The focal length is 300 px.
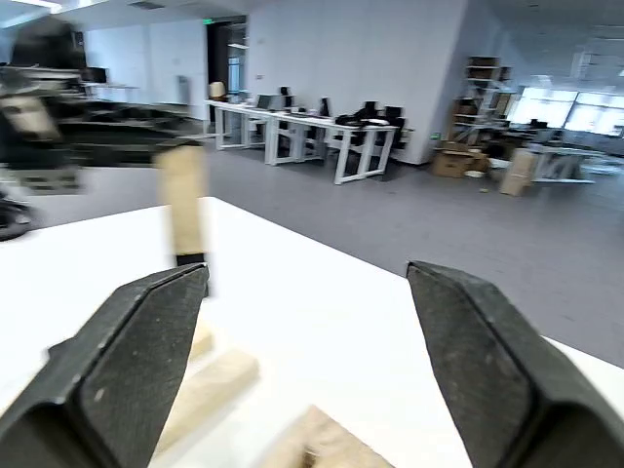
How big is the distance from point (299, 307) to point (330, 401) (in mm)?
143

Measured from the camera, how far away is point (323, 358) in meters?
0.333

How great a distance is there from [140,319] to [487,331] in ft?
0.237

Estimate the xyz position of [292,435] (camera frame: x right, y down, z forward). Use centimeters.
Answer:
(-1.4, 14.4, 23.4)

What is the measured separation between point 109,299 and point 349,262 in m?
0.476

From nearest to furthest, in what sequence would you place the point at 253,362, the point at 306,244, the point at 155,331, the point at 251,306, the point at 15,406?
the point at 15,406 → the point at 155,331 → the point at 253,362 → the point at 251,306 → the point at 306,244

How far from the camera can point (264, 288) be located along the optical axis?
0.440m

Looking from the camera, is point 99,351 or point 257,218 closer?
point 99,351

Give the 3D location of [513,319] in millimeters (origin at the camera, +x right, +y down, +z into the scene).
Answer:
(42, 14, 61)

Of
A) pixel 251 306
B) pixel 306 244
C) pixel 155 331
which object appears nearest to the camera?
pixel 155 331

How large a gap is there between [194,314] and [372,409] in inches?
9.91

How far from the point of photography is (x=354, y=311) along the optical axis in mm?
409

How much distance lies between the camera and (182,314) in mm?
84

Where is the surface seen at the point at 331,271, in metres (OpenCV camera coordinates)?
(0.038, 0.032, 0.499)

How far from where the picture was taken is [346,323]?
0.388 meters

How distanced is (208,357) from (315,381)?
118 mm

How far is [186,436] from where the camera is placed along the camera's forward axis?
0.797 feet

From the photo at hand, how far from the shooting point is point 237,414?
0.872ft

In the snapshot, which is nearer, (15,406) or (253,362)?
(15,406)

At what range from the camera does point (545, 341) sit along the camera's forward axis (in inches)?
2.23

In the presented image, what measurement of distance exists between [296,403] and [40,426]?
0.866ft

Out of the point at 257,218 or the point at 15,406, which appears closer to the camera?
the point at 15,406

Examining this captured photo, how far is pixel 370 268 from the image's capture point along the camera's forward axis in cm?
51.8
